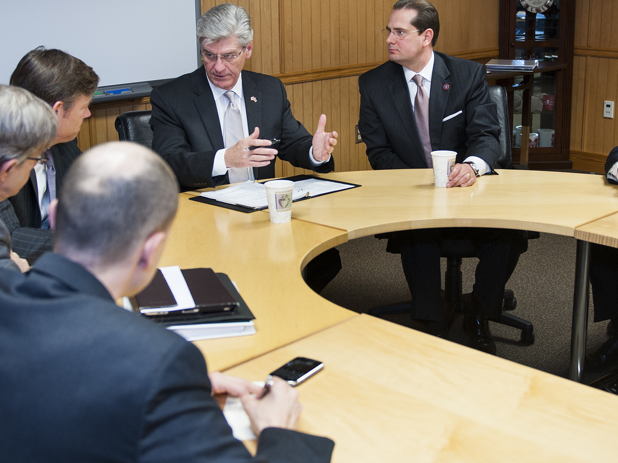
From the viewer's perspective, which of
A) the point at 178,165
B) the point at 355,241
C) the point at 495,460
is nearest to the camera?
the point at 495,460

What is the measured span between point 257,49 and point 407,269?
6.40 ft

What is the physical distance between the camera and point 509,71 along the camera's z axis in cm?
572

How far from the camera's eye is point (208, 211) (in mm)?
2864

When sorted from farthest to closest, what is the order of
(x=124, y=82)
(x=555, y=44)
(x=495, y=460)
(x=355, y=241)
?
1. (x=555, y=44)
2. (x=355, y=241)
3. (x=124, y=82)
4. (x=495, y=460)

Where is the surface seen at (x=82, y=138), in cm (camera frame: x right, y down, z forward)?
(-110, -45, 422)

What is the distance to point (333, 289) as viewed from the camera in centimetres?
439

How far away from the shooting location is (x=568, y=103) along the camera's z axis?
254 inches

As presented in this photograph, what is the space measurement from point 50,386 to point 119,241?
0.73ft

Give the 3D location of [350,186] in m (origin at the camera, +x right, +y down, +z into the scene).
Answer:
(0.15, -0.16, 3.15)

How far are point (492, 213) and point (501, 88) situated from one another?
4.00 ft

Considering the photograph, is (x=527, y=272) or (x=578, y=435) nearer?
(x=578, y=435)

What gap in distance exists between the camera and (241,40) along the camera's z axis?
10.7 feet

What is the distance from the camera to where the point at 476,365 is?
1805 mm

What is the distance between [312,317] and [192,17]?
2859 millimetres

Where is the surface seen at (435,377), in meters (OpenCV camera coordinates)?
(0.25, 0.29, 1.75)

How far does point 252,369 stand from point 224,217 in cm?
105

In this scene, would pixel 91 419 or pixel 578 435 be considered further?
pixel 578 435

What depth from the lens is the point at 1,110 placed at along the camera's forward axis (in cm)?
174

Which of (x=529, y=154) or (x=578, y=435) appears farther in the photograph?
(x=529, y=154)

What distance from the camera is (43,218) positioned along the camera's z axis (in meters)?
2.87

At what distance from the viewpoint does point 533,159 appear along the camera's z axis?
6.42 m

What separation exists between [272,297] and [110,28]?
2.52 metres
